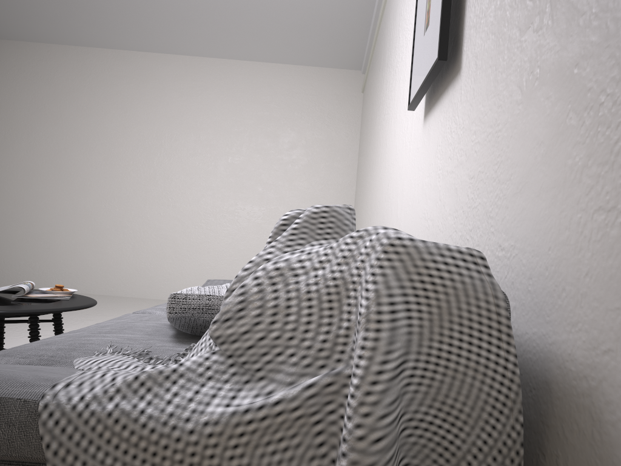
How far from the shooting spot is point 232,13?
5701mm

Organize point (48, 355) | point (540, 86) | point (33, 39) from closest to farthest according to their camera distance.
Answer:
point (540, 86), point (48, 355), point (33, 39)

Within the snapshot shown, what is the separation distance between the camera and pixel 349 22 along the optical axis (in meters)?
5.69

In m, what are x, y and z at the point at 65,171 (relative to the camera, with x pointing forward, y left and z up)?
(6.99, 3.47, 0.81)

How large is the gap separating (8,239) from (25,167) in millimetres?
958

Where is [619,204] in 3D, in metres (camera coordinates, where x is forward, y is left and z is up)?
(0.68, -0.36, 0.04)

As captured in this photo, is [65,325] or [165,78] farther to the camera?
[165,78]

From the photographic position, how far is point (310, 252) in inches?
36.1

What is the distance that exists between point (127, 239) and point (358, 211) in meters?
3.08

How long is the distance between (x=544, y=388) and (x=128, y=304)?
5.96 m

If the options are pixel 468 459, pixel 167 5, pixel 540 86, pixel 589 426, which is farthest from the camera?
pixel 167 5

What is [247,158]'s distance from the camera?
23.1 feet

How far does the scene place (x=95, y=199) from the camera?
22.9 ft

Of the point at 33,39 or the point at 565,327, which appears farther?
the point at 33,39

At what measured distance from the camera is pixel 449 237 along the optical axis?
159cm

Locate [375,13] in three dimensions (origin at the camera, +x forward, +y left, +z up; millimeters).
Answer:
(5335, -433, 2183)

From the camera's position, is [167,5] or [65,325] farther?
[167,5]

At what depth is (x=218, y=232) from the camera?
699cm

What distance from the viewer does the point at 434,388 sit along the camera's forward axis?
77 cm

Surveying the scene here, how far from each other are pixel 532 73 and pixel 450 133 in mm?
656

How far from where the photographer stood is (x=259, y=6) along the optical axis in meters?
5.49

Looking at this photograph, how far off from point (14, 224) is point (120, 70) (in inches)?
95.2

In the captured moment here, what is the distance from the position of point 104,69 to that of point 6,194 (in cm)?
205
